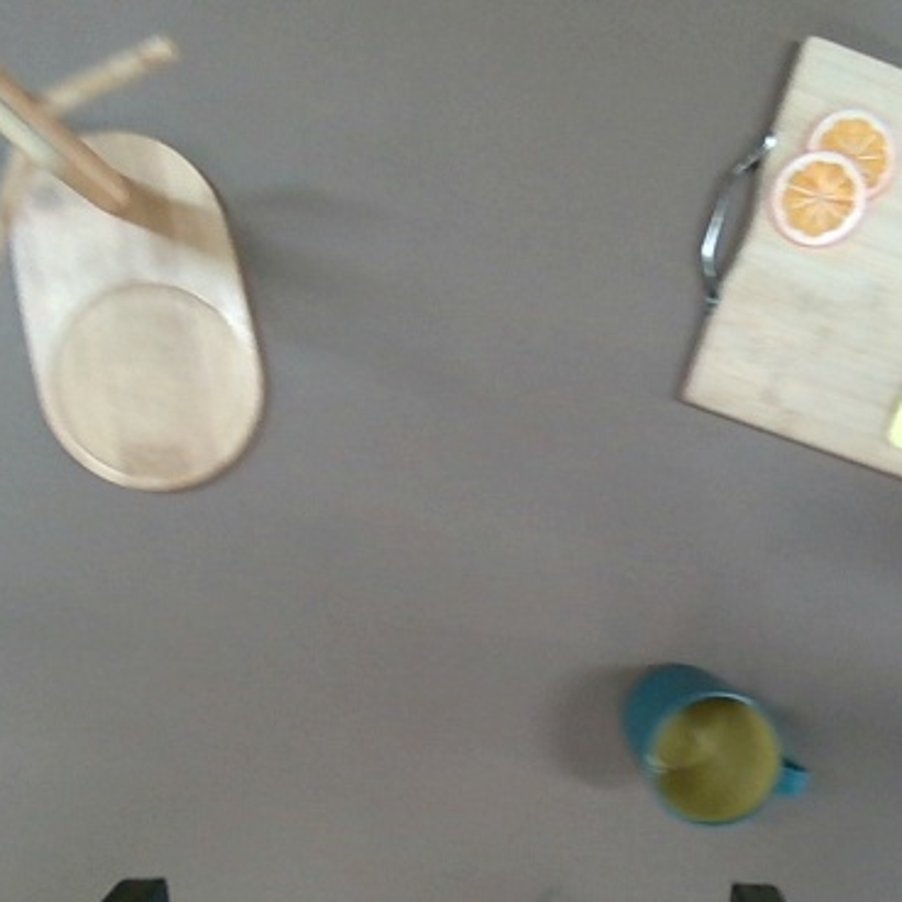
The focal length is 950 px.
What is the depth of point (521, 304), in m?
0.61
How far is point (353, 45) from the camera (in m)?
0.58
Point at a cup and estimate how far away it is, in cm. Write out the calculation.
Location: (705, 739)
Edge pixels: (656, 667), (751, 813)
Span in the image = sqrt((751 - 656)**2 + (813 - 667)**2) = 174 px
Physical span ~ 11.1 cm
Depth = focal length * physical span / span in the image = 950 * 11.1 / 174 = 60.6 cm
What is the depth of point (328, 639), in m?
0.63
